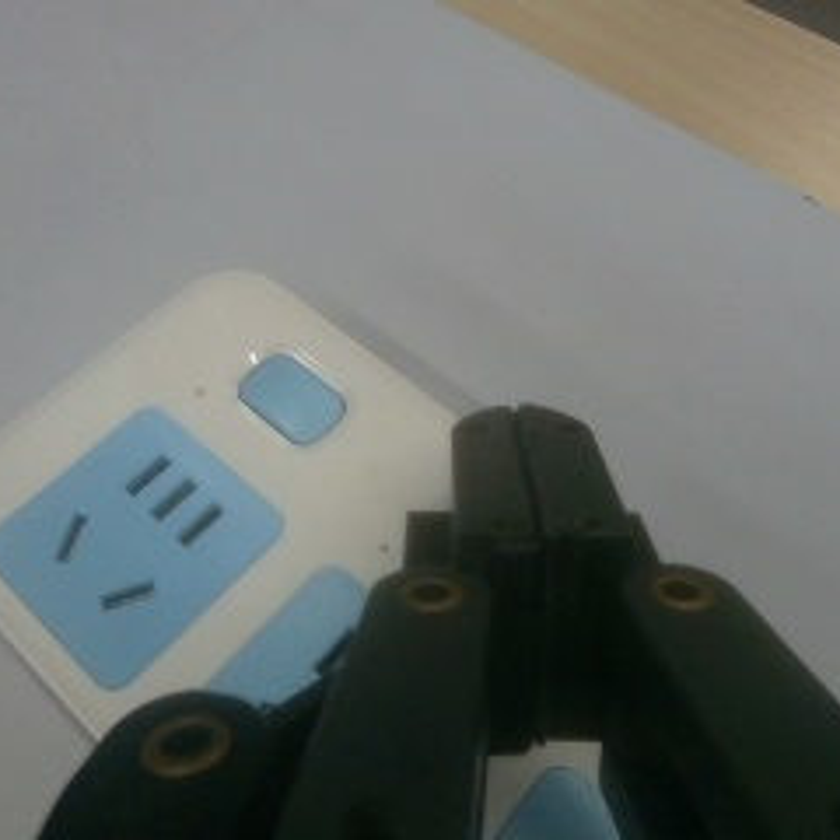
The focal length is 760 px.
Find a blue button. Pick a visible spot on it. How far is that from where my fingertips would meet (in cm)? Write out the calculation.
Where the fingertips would meet: at (507, 464), depth ≈ 11.2 cm
Blue button: at (285, 393), depth ≈ 12.9 cm
Ahead = object depth − fingertip depth = 12.9 − 11.2 = 1.7 cm
Right of the fingertips ≈ -3.6 cm
Down from the fingertips ≈ -1.1 cm
Straight-line distance = √(ahead² + right² + down²) = √(1.7² + (-3.6)² + (-1.1)²) = 4.1 cm
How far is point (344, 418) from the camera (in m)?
0.127
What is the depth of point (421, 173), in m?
0.196
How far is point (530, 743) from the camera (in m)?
0.081
